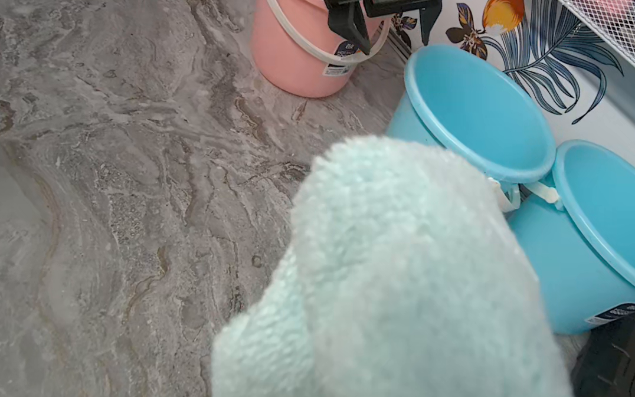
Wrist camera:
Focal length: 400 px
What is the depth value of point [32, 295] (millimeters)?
409
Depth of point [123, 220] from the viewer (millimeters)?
469
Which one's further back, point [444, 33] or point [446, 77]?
point [444, 33]
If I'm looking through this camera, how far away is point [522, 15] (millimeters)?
599
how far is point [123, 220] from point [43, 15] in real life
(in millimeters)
332
